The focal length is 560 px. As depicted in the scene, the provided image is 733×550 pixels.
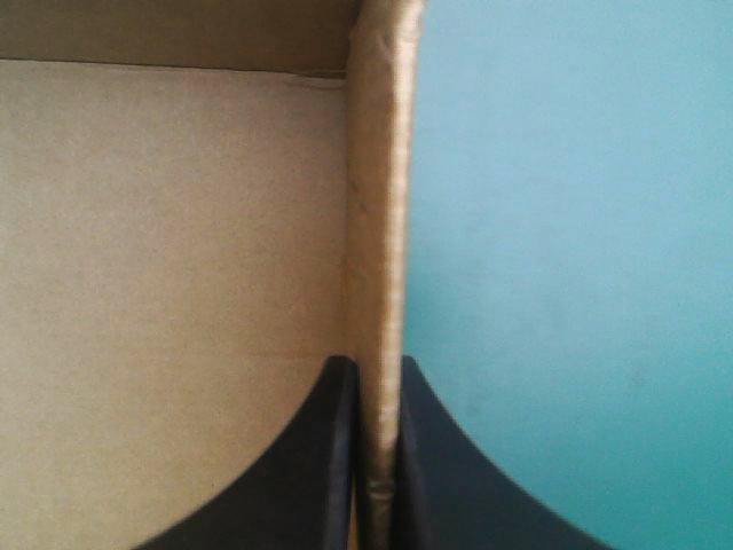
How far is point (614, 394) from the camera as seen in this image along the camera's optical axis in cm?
20.4

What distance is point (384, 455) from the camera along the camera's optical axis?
0.307 feet

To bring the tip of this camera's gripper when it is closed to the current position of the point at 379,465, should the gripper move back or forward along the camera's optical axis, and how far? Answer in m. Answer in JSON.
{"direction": "back", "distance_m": 0.031}

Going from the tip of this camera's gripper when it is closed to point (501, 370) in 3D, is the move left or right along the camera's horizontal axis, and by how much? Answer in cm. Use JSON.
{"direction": "right", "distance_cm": 4.6}

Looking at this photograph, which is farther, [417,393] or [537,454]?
[537,454]

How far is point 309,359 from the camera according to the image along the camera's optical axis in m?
0.178

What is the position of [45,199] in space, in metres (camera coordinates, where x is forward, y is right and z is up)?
(0.169, -0.095, 0.014)

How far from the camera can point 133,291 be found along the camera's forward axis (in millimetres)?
172

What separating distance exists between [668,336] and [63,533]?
21.3 cm

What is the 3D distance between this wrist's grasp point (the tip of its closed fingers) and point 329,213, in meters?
0.067

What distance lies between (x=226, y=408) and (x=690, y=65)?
192 millimetres

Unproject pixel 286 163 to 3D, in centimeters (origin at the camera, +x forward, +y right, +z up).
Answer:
(17.0, -2.4, 2.6)

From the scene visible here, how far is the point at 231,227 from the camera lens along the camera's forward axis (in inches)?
6.74

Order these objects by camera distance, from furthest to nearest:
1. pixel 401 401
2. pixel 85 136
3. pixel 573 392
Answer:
pixel 573 392, pixel 85 136, pixel 401 401

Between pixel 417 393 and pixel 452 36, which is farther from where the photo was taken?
pixel 452 36

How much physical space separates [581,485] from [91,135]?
20.0cm

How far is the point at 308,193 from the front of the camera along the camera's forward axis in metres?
0.171

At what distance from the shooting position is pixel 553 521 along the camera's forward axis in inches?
2.58

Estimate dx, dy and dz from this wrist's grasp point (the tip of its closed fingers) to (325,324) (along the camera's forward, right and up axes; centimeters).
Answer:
(5.4, -1.4, 0.8)

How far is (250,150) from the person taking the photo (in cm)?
16.9

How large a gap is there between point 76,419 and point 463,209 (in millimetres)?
141

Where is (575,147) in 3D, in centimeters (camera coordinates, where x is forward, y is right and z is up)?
(19.5, 7.2, 3.5)

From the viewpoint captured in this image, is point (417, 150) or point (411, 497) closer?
point (411, 497)

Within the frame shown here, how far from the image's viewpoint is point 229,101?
0.166 m

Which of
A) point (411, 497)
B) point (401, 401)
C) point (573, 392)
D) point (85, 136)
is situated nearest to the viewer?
point (411, 497)

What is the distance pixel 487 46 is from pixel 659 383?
0.133 metres

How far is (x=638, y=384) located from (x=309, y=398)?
15.2 centimetres
